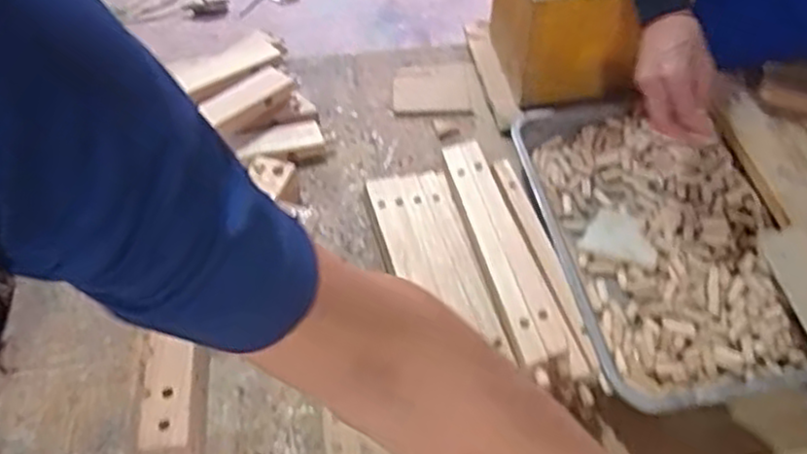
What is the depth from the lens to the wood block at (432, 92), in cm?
99.2
